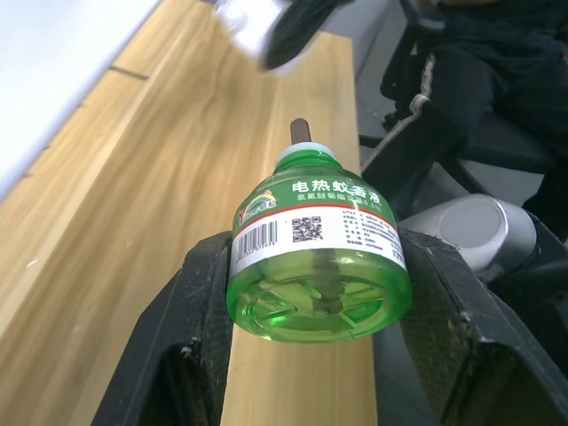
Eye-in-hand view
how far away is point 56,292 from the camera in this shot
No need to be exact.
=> 23 centimeters
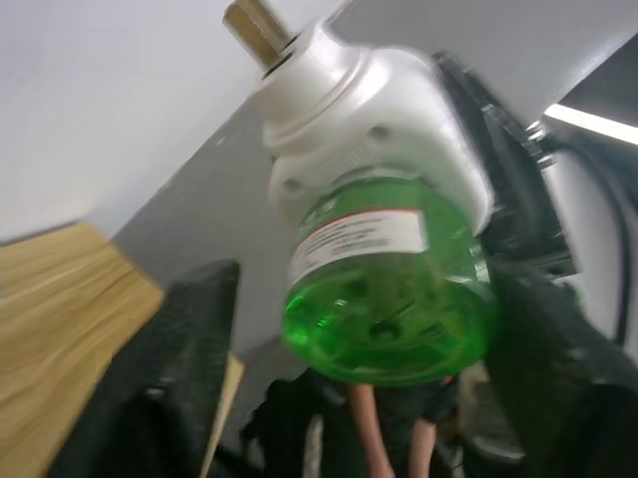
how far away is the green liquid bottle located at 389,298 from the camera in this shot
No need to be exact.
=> 8 centimeters
